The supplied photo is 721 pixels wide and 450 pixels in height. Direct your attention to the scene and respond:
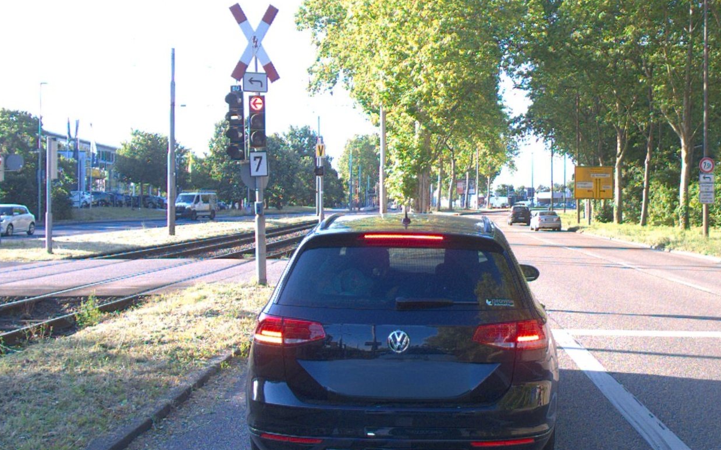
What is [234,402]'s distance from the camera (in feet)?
24.3

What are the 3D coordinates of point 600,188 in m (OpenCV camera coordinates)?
(17.25, -2.48, 66.27)

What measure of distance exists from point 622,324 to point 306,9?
54324 millimetres

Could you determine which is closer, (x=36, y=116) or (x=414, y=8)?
(x=414, y=8)

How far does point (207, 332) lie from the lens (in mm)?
10149

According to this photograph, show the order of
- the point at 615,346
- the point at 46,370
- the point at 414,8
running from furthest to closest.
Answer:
the point at 414,8 → the point at 615,346 → the point at 46,370

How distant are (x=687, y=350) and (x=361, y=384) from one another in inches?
251

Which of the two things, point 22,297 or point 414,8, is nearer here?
point 22,297

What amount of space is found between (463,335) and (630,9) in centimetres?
4289

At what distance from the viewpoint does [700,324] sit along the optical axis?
40.1 ft

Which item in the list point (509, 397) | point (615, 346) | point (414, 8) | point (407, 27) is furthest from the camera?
point (407, 27)

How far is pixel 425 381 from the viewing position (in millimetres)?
4762

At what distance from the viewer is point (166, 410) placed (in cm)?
680

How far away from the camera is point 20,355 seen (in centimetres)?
922

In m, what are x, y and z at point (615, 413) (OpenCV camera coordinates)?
(1.95, 1.38, 7.05)

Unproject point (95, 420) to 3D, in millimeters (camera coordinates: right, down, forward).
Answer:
(-1694, 1200, 6256)

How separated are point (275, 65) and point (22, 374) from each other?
8681mm

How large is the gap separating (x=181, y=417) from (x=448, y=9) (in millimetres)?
30593

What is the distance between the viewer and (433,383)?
4711 mm

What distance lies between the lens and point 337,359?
474 centimetres

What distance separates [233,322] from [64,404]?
4546 mm

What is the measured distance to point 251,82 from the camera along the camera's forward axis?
15500mm

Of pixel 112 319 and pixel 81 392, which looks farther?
pixel 112 319
